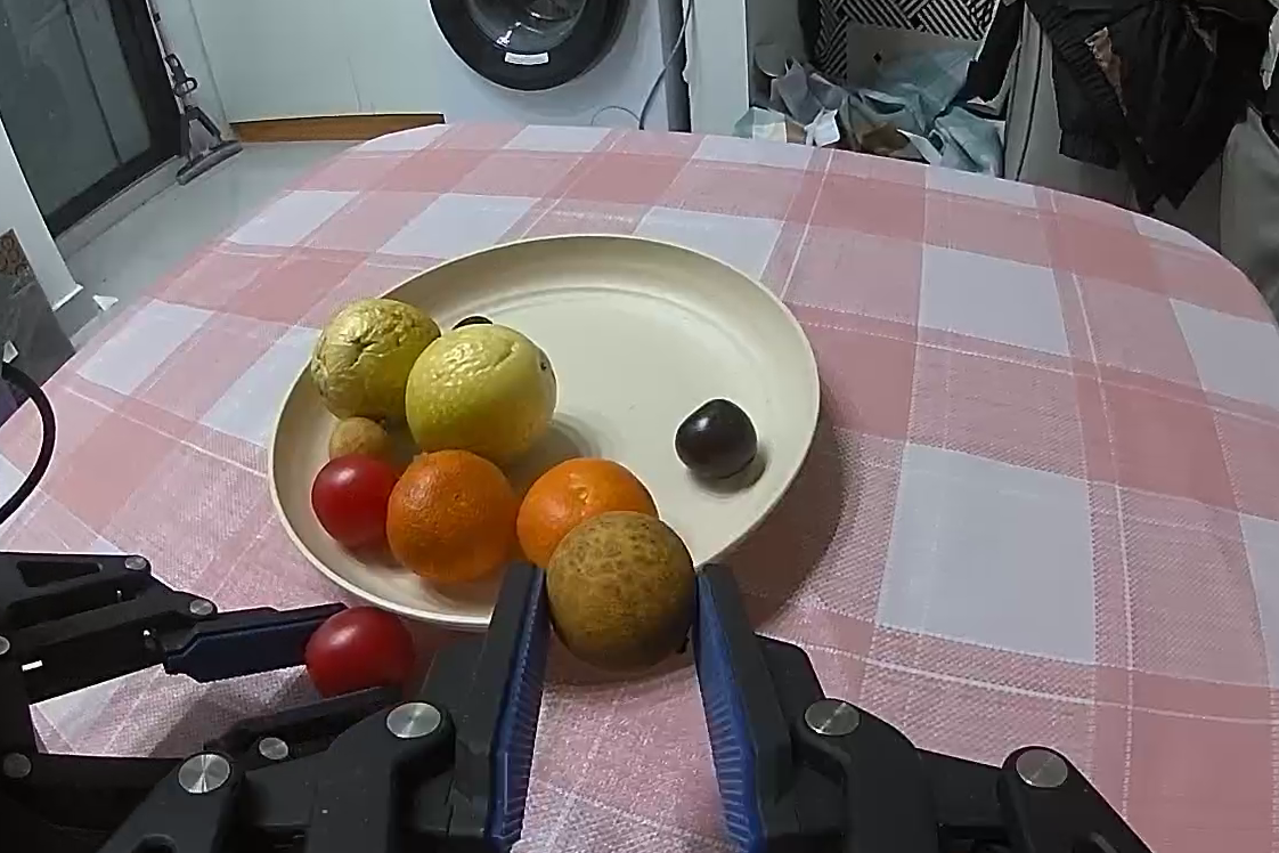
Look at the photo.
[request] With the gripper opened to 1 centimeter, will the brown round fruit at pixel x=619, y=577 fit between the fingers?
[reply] no
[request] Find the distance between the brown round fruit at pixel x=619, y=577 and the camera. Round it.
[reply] That's 11 centimeters.
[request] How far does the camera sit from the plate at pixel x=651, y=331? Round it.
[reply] 29 centimeters from the camera.
